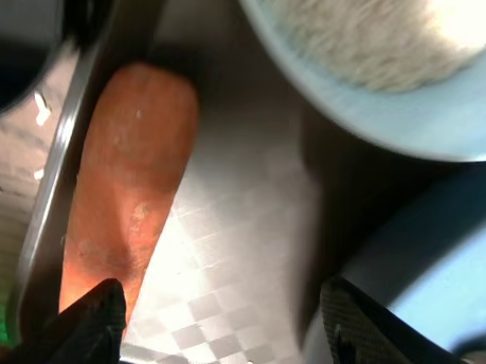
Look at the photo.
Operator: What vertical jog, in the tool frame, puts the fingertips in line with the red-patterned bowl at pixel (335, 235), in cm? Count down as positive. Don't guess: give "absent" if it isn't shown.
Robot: absent
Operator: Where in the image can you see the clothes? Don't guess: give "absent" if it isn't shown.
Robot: absent
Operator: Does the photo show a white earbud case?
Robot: no
Operator: can u tell if the carrot at pixel (133, 184) is left or right of gripper
Don't guess: give "absent" if it isn't shown.
Robot: left
Operator: At which pixel can you see a white bowl, and how far away, in cm? Don't guess: give "absent" if it isn't shown.
Robot: (475, 109), 9.0 centimetres
